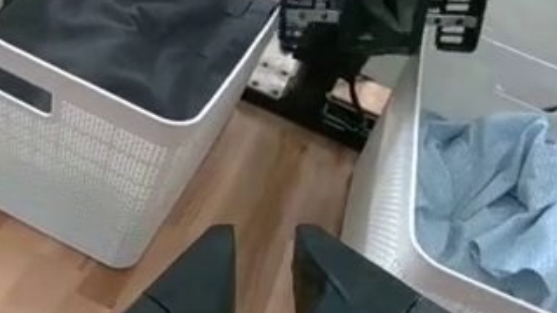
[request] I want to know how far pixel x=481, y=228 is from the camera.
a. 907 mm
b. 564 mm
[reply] b.
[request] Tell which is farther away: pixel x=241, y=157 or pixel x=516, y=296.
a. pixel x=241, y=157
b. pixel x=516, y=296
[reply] a.
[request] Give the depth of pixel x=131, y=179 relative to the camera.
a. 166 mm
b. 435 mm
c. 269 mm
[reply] b.
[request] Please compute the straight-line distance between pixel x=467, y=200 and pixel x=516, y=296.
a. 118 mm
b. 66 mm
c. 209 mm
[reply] a.
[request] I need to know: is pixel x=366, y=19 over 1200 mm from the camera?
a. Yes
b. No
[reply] b.
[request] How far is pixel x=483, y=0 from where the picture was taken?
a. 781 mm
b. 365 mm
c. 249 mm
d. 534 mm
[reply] d.
